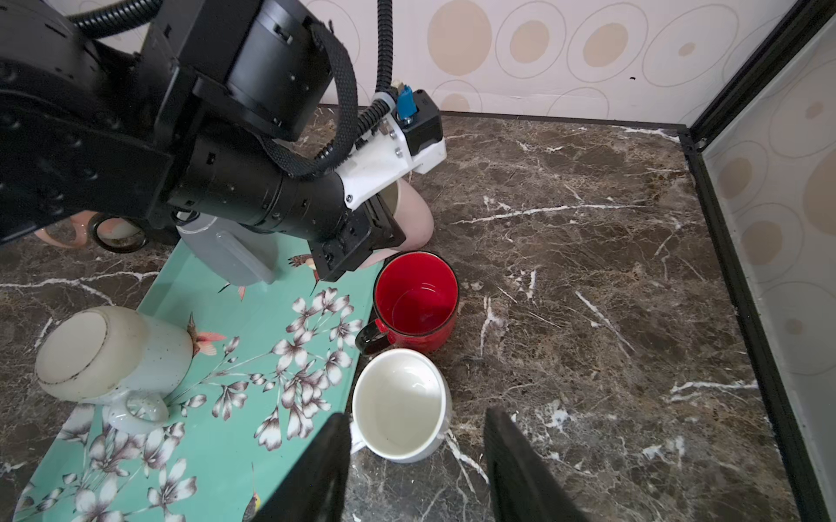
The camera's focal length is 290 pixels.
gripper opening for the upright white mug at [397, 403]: 3.4 inches
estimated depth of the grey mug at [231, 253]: 13.6 inches
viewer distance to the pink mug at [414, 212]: 13.8 inches
